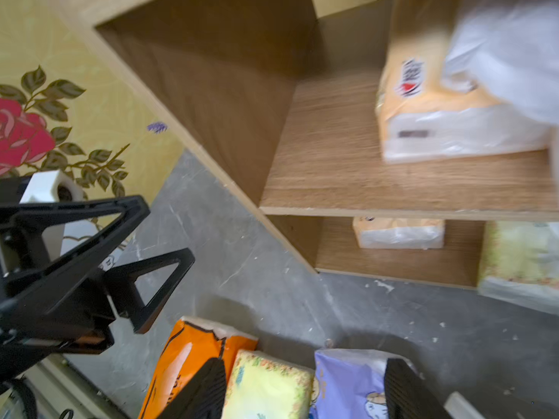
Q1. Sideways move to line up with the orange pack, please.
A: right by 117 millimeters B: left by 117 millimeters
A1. B

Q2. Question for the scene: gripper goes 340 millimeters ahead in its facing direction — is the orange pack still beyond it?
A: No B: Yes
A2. A

